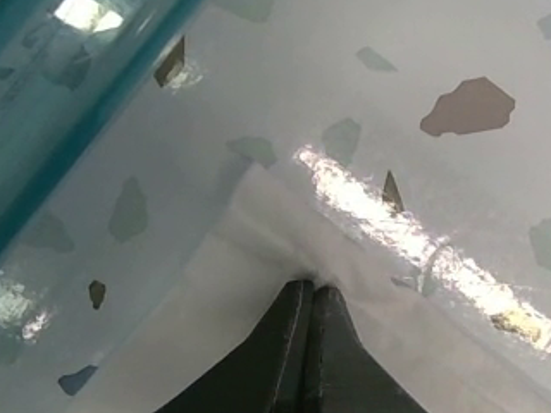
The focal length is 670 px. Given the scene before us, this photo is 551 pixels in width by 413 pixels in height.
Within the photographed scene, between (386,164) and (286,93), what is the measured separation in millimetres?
28

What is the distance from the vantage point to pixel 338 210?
0.15 metres

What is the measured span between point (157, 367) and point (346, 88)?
0.08 m

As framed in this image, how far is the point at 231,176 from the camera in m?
0.15

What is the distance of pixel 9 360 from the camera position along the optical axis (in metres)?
0.15

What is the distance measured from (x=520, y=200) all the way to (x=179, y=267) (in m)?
0.08

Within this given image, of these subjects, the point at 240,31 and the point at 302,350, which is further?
the point at 240,31

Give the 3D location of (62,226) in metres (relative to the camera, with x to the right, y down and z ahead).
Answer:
(-0.045, 0.004, 0.151)

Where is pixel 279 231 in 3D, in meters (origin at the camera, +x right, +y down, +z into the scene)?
(0.001, 0.006, 0.153)

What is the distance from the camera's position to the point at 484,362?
160mm

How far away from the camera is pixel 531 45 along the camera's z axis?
15.0 centimetres

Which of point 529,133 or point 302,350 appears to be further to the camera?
point 529,133

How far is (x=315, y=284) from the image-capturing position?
0.15 metres

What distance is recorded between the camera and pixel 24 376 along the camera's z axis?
15.5 cm

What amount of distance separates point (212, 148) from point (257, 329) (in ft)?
0.16

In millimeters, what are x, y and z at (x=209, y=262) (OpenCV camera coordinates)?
(-14, 12, 153)

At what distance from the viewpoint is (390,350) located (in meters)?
0.16

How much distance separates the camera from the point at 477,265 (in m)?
0.16

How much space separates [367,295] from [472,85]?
5.5 centimetres

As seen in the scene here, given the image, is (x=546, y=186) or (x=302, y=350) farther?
(x=546, y=186)

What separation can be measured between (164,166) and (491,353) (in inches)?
3.52
